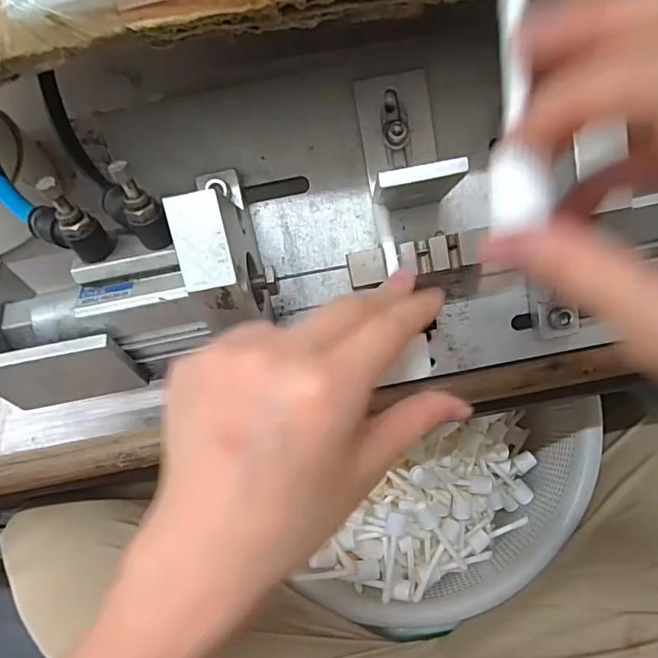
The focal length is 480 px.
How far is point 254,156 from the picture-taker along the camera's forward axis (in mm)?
258

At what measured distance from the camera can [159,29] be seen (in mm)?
176

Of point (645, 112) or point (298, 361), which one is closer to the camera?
point (645, 112)

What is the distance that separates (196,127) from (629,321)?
0.220 meters

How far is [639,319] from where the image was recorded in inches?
4.91

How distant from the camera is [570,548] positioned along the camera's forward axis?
1.263 feet

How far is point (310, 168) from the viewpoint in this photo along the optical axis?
0.846 feet

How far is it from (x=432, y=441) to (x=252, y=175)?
0.994 ft

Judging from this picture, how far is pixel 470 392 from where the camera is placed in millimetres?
267

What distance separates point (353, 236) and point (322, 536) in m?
0.158

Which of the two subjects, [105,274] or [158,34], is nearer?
[158,34]

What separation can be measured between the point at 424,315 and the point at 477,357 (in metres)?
0.092

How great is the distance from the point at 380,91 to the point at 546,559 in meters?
0.389

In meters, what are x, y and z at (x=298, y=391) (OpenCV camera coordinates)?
(-0.008, 0.019, 0.140)

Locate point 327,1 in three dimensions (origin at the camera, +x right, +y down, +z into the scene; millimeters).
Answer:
(1, -104, 172)

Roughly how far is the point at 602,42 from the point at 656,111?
2.4 cm

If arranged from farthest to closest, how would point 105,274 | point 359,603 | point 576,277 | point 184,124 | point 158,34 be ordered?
point 359,603, point 184,124, point 105,274, point 158,34, point 576,277

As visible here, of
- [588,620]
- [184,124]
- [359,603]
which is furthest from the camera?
[359,603]

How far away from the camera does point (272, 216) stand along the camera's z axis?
26.1cm

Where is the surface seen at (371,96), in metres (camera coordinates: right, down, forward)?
(0.022, -0.110, 0.248)

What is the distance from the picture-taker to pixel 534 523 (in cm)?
43.8

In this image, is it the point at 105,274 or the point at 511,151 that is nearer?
the point at 511,151

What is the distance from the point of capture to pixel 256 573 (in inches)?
5.85
